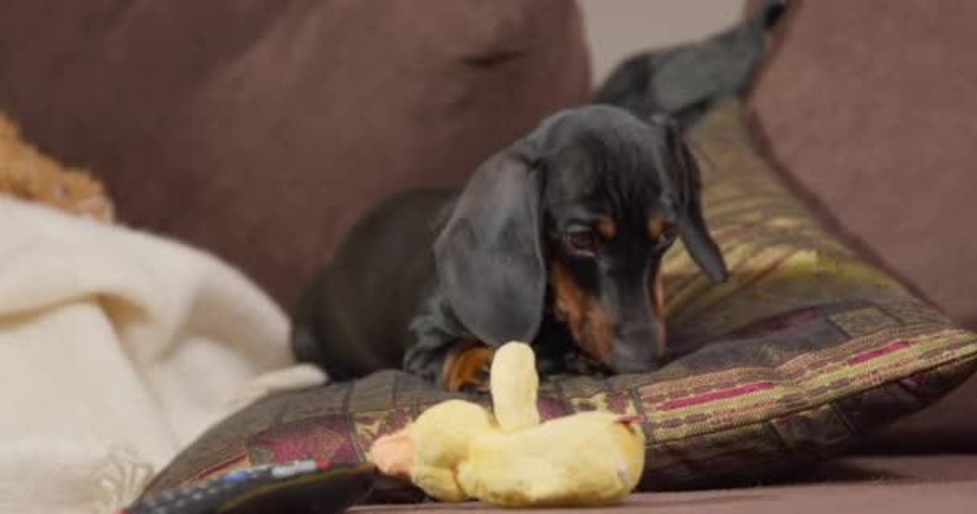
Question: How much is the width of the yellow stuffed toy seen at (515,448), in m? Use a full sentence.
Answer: To grasp the yellow stuffed toy seen at (515,448), the gripper must open about 0.098m.

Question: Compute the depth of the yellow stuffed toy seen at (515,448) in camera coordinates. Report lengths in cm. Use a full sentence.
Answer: The yellow stuffed toy seen at (515,448) is at a depth of 115.4cm.

